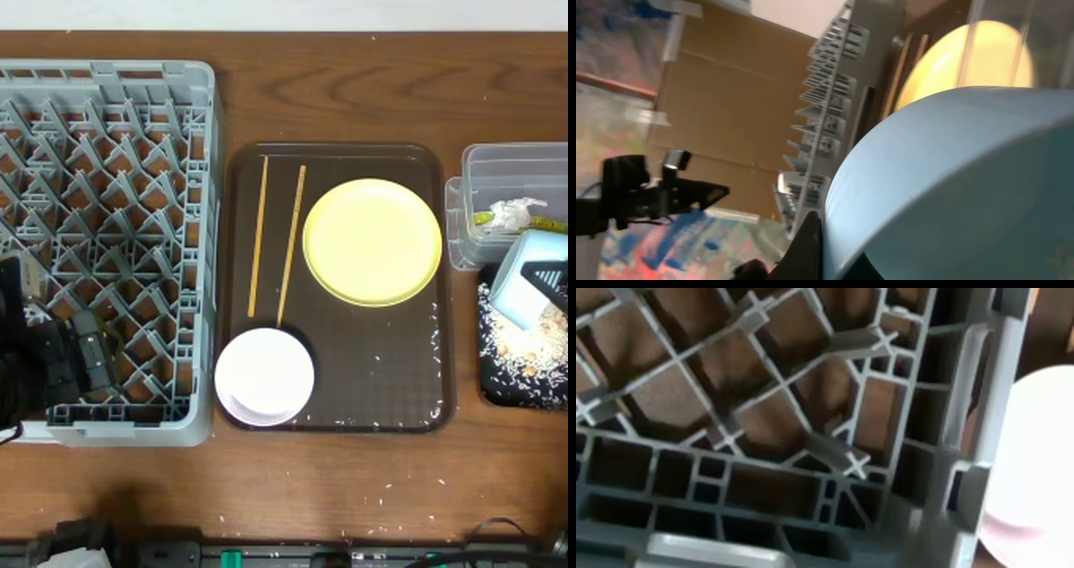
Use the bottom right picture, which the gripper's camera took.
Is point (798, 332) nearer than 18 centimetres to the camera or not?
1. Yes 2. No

2

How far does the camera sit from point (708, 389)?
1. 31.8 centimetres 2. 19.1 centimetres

1

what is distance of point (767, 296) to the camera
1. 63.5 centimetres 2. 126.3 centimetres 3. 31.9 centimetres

3

